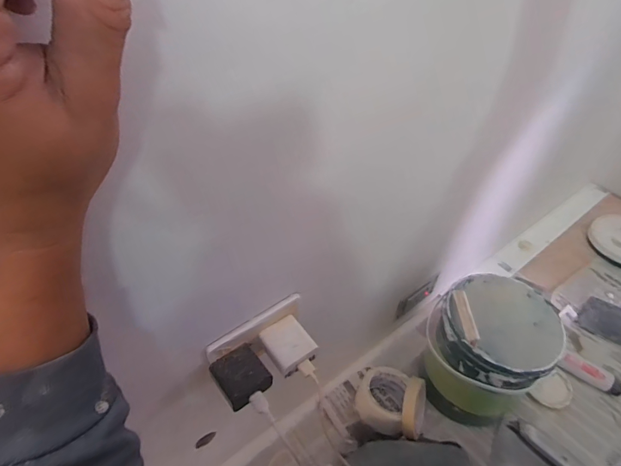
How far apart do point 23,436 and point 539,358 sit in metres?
0.731

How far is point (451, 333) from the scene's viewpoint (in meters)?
0.584

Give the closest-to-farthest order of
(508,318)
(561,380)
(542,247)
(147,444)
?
1. (147,444)
2. (508,318)
3. (561,380)
4. (542,247)

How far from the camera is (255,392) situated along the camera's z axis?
407 mm

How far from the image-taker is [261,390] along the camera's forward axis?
0.411 metres

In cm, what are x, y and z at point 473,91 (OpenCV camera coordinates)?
(19.6, -17.0, 46.6)

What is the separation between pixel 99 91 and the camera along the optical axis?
0.468 feet

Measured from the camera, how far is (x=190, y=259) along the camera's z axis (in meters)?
0.324

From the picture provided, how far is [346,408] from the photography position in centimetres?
70.0

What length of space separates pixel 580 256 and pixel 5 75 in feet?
3.952

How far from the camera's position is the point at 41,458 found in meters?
0.180

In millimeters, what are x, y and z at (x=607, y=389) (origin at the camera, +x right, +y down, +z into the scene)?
(566, 299, 740)

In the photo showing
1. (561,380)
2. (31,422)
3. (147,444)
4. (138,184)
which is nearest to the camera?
(31,422)

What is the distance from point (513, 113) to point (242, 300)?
44.4 cm

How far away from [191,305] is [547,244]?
3.266 feet

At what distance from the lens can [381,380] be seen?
0.706 metres

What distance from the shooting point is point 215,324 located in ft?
1.313

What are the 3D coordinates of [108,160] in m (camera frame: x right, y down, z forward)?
(-0.091, -0.033, 0.174)

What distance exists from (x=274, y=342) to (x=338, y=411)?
1.106 ft

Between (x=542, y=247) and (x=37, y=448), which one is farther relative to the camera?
(x=542, y=247)

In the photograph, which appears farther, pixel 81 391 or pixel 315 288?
pixel 315 288

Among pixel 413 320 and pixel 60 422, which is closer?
pixel 60 422

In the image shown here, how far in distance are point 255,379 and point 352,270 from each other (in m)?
0.188
